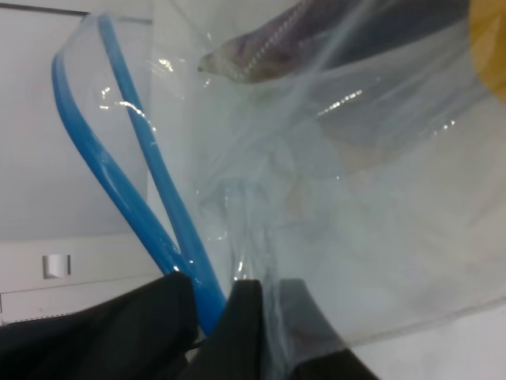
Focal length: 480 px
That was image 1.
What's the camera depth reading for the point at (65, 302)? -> Approximately 1.34 meters
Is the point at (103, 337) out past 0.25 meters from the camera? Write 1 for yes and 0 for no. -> 0
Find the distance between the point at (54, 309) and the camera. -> Approximately 1.32 meters
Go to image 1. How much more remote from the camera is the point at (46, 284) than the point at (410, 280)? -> Approximately 1.07 meters
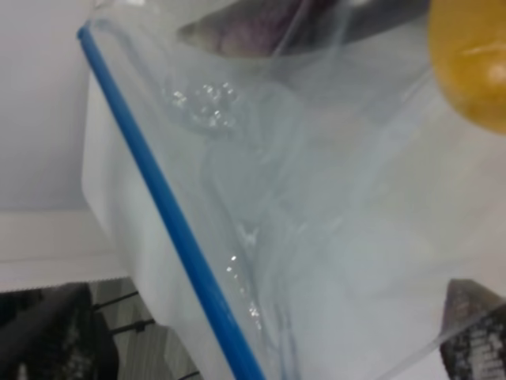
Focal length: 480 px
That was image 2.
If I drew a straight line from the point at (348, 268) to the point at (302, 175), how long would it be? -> Approximately 0.07 meters
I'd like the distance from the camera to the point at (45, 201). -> Approximately 0.88 meters
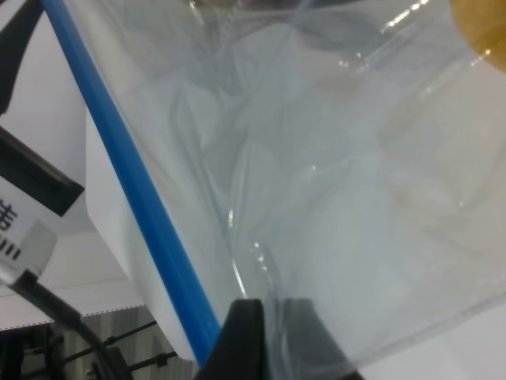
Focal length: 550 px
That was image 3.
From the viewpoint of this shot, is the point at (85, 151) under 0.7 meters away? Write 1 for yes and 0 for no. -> 0
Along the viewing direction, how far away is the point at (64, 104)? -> Approximately 0.80 meters
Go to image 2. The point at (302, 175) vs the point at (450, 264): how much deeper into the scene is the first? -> Approximately 0.07 meters
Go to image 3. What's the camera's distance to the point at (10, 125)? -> Approximately 0.78 meters
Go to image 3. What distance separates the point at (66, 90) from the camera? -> Approximately 0.79 meters
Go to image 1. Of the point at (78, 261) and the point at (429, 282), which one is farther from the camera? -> The point at (78, 261)
